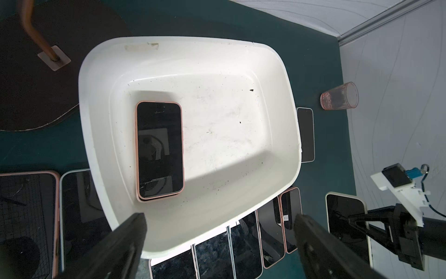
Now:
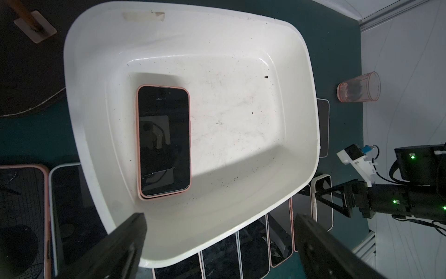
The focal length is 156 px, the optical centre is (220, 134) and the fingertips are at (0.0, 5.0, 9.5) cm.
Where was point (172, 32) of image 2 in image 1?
[166, 57]
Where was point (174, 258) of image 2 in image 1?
[171, 250]
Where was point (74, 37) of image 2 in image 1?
[86, 67]
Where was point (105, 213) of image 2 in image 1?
[109, 211]
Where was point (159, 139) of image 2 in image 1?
[158, 151]
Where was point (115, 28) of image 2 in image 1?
[118, 57]
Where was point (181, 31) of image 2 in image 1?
[173, 56]
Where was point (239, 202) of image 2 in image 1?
[230, 203]
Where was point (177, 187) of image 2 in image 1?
[171, 189]
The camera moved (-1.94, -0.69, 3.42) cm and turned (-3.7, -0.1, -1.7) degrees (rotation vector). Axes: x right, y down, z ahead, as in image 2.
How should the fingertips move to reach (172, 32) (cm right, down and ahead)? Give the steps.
Same point in image 1: (166, 57)
Lens distortion: small
With the camera's turn undone = (166, 57) rotated by (3.7, 0.1, 1.7) degrees = (167, 42)
Shift in y = 42 − 32 = 10 px
Pixels from centre = 42 − 134 = -92 px
Depth = (focal length × move down − pixels from centre × move ahead) / shift = (156 × (-0.69) − (-92) × 3.42) / 10 = (-107.64 − (-314.64)) / 10 = 207 / 10 = 20.7 cm
Right of the camera ≈ -6.3 cm
Down from the camera ≈ -12.7 cm
Offset = (right, down, depth) − fingertips = (-6.3, -12.7, 20.7) − (0.0, 5.0, 9.5) = (-6.3, -17.7, 11.2) cm
Between the fingers? no
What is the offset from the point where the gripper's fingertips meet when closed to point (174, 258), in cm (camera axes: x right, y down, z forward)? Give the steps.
Same point in image 1: (171, 250)
Lens distortion: small
With the camera's turn undone = (171, 250) rotated by (3.7, 0.1, 1.7) degrees = (170, 234)
Shift in y = 234 − 258 = -24 px
Pixels from centre = 234 − 134 = 100 px
Depth = (focal length × move down − pixels from centre × move ahead) / shift = (156 × (-0.69) − 100 × 3.42) / (-24) = (-107.64 − 342) / (-24) = -449.64 / (-24) = 18.7 cm
Right of the camera ≈ -5.5 cm
Down from the camera ≈ 13.8 cm
Offset = (right, down, depth) − fingertips = (-5.5, 13.8, 18.7) − (0.0, 5.0, 9.5) = (-5.5, 8.8, 9.2) cm
Between the fingers? no
